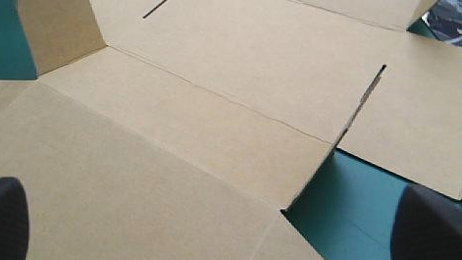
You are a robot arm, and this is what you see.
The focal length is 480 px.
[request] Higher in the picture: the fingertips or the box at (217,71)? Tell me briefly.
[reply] In the picture, the box at (217,71) appears higher than the fingertips.
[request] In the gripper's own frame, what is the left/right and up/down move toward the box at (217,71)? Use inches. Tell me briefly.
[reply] You'd move 0.4 inches to the right and 3.6 inches down.
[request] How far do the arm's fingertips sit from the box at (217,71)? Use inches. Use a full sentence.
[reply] The straight-line distance between the gripper tips and the box at (217,71) is 15.3 inches.
